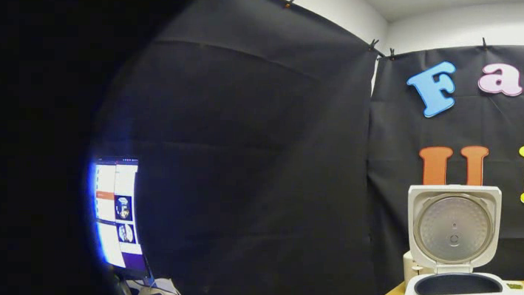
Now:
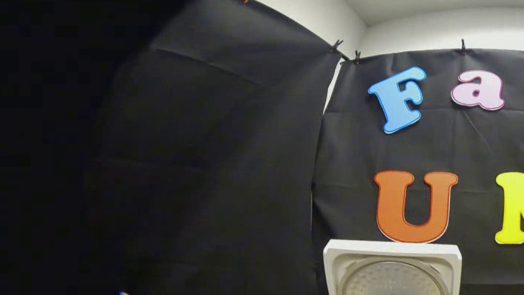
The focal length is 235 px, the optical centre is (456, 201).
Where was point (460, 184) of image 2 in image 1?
[490, 155]
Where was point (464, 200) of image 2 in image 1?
[494, 168]
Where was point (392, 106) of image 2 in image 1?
[429, 94]
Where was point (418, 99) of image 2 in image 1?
[451, 88]
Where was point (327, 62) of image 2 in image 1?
[367, 59]
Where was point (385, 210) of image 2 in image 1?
[429, 178]
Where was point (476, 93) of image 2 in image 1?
[498, 82]
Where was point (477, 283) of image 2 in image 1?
[507, 237]
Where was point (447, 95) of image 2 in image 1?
[474, 85]
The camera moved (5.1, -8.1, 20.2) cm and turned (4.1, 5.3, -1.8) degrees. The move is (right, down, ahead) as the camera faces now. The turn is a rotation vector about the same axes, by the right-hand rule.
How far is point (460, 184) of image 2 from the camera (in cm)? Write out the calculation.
In image 1: (490, 155)
Lens distortion: too large to triangulate
Depth ≈ 87.1 cm
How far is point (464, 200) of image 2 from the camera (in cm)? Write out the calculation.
In image 1: (494, 168)
Lens distortion: too large to triangulate
Depth ≈ 86.2 cm
